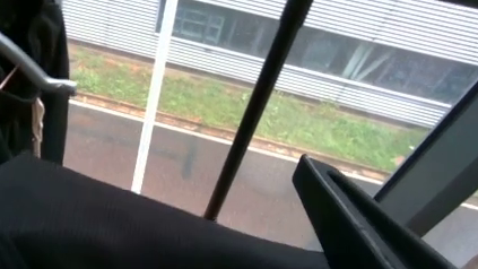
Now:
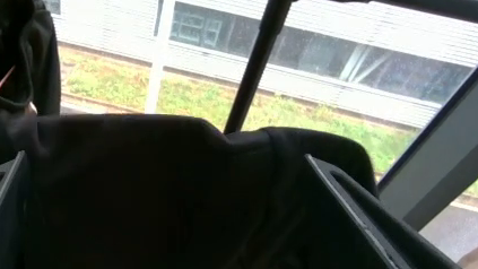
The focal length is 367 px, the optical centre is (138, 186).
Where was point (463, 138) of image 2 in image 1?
[469, 138]
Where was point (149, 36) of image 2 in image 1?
[151, 32]
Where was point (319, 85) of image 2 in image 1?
[321, 82]
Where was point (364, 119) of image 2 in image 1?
[367, 116]
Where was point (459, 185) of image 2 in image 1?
[469, 187]
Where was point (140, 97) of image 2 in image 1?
[142, 94]
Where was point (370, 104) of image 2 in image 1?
[374, 103]
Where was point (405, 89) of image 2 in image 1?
[408, 88]
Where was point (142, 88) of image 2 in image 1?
[144, 84]
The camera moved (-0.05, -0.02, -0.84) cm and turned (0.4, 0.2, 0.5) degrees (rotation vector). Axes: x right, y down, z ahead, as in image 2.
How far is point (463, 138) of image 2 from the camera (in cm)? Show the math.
Same point in image 1: (469, 138)
Lens distortion: too large to triangulate
Depth ≈ 83.5 cm
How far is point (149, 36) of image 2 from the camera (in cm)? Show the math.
Same point in image 1: (151, 32)
Lens distortion: small
Without the rotation = (151, 32) rotated by (-0.4, -0.2, -0.5) degrees = (148, 35)
Disparity in x = 148 - 149 = -1 px, too small to triangulate
Depth ≈ 97.1 cm
